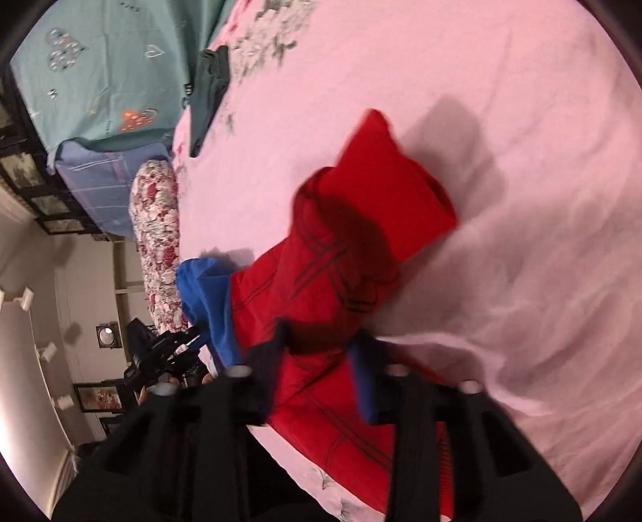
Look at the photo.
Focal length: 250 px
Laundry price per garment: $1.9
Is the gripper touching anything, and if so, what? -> The gripper's jaws are at the red fabric, and they seem to be touching it.
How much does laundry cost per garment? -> Laundry costs $1.9 per garment.
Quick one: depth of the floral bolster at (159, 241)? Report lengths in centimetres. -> 80.4 cm.
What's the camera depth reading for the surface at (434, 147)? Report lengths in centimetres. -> 10.2 cm.
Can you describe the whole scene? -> A gripper reaches over a light pink sheet where a red garment with dark lines lies bunched up next to some blue fabric. Off to the left are a teal patterned cloth, a floral bundle and other fabrics. Beyond them is a room with pale walls, framed pictures and a row of small lights.
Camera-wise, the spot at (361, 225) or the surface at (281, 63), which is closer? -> The spot at (361, 225).
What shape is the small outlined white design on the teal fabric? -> It is a heart.
